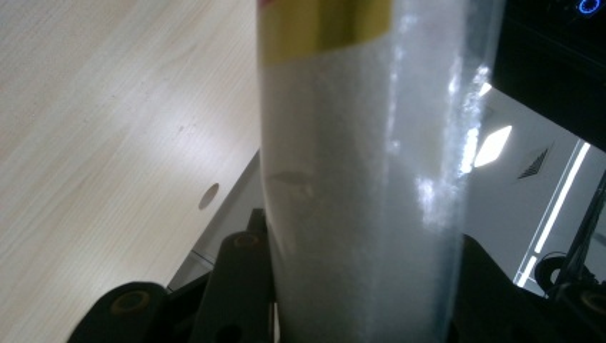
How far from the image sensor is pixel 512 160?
2328 mm

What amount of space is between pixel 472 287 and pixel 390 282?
0.019m

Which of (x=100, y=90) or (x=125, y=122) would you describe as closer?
(x=100, y=90)

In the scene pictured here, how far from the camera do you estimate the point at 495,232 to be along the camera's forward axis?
228.1 centimetres

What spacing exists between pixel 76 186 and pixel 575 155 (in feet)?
9.829

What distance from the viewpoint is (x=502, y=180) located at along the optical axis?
2321 millimetres

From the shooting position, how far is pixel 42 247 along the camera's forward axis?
0.729ft

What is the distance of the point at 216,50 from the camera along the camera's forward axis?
312 millimetres

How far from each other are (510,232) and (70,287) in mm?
2664

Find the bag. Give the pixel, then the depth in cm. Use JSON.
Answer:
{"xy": [358, 177], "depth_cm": 5.8}

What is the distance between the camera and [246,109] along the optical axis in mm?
471

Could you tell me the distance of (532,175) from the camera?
229.9 centimetres

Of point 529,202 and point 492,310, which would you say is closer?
point 492,310

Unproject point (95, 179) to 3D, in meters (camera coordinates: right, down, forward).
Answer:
(-0.160, 0.006, 0.238)

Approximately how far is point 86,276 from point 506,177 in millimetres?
2671

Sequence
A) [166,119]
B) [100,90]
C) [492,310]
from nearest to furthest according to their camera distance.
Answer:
[492,310] → [100,90] → [166,119]

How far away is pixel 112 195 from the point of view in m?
0.268

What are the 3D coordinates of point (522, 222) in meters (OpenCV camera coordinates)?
(1.615, 0.374, 2.264)
